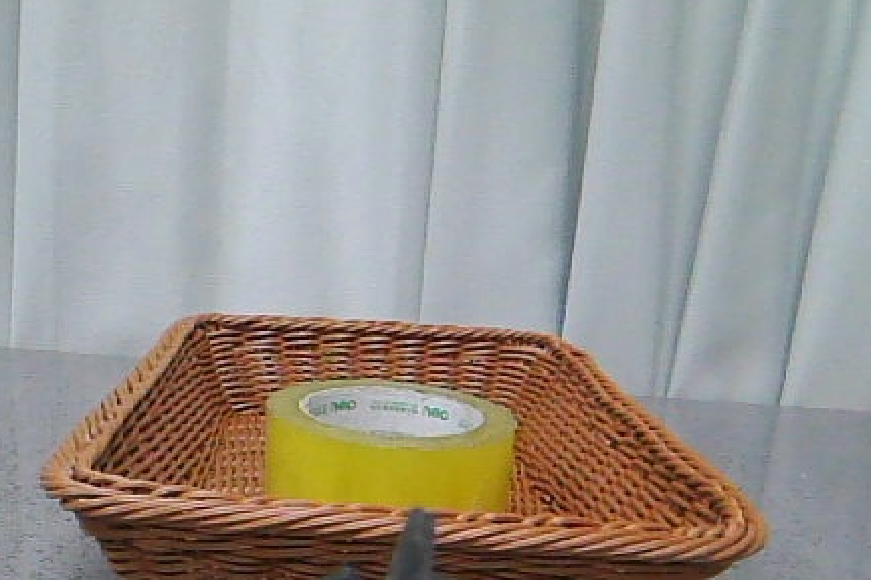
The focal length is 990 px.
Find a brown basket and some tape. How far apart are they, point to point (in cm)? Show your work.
Brown basket: pixel (219, 542), depth ~ 30.7 cm
Tape: pixel (348, 441), depth ~ 38.5 cm
Difference in the image plane ~ 4.7 cm
Depth difference = 38.5 - 30.7 = 7.8 cm
Distance = sqrt(difference in the image plane**2 + depth difference**2) = sqrt(4.7**2 + 7.8**2) = 9.1 cm
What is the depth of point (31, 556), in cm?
41.6
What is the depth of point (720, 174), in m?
0.765
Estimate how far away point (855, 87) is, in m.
0.763
